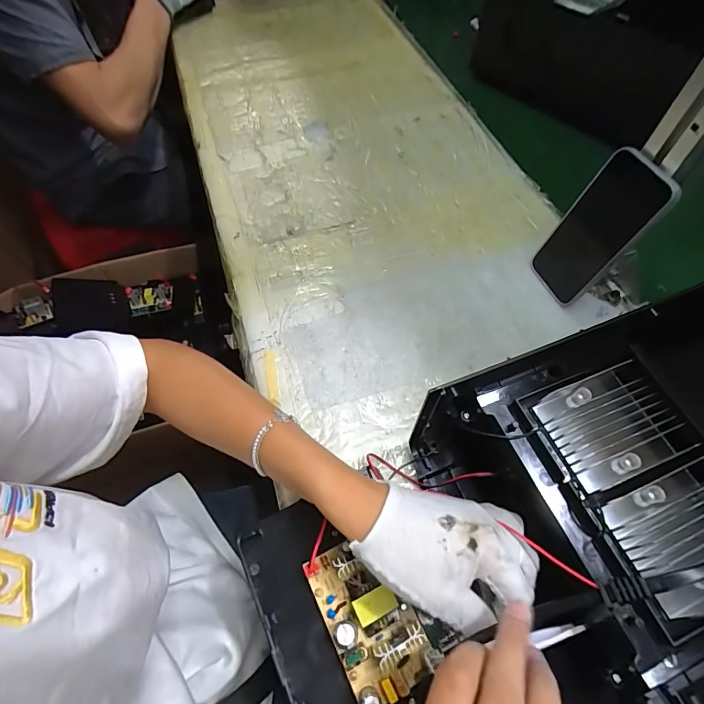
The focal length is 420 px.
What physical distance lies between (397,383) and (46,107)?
2.450 feet

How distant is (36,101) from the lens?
0.678 m

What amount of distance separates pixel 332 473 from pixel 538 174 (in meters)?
0.636

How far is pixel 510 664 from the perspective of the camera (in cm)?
20.6

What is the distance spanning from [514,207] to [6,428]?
22.01 inches

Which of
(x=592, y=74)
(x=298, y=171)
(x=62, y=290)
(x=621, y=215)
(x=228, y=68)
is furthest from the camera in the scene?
(x=62, y=290)

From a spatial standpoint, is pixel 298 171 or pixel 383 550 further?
pixel 298 171

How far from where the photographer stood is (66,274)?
0.933m

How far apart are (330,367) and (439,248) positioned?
206 millimetres

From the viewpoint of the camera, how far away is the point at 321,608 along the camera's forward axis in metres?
0.303

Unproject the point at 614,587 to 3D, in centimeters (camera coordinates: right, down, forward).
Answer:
(14.0, 12.6, 22.4)

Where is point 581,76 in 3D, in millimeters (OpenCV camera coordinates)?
(361, -432, 657)

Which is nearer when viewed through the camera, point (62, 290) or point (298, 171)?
point (298, 171)

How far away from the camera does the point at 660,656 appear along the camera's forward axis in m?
0.229

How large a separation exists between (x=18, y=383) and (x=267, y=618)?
0.235 meters

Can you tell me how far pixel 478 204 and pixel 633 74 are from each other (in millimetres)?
395

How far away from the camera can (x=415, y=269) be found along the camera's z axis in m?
0.491

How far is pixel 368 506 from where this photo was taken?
26.7 centimetres

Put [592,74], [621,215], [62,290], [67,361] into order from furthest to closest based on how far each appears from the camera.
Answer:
[62,290]
[592,74]
[621,215]
[67,361]

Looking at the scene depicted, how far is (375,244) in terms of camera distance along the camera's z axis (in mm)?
512

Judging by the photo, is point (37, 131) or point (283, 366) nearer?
point (283, 366)

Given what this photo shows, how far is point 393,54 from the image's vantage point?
71.4 centimetres

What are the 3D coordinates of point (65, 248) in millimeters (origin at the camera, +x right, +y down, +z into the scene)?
(-691, -249, 1009)
